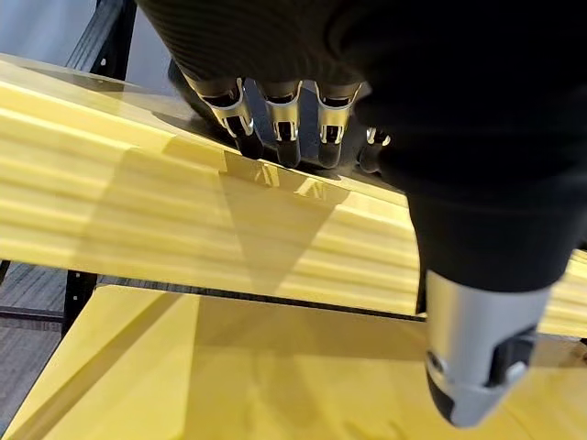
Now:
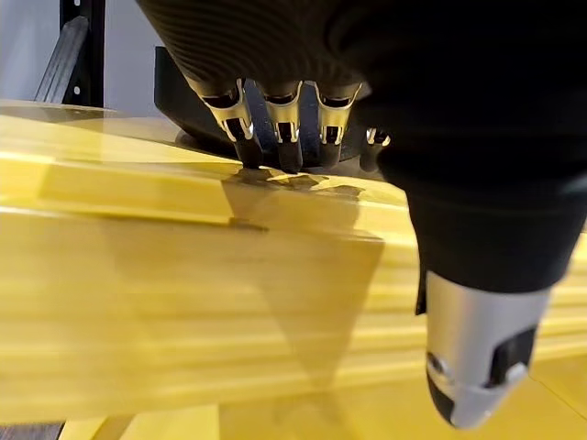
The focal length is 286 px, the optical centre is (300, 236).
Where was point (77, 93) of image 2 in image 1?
[103, 64]
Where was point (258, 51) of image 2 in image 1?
on the gripper
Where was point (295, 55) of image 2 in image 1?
on the gripper
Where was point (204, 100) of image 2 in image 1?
on the gripper
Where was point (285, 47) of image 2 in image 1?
on the gripper
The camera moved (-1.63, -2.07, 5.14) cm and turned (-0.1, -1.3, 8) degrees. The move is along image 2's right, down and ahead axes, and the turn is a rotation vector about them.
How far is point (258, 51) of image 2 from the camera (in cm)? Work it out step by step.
In image 1: it moves with the camera, so can't triangulate
Depth by eye: about 7.8 cm
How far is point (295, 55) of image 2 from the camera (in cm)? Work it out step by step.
In image 1: it moves with the camera, so can't triangulate
Depth by eye: about 7.8 cm
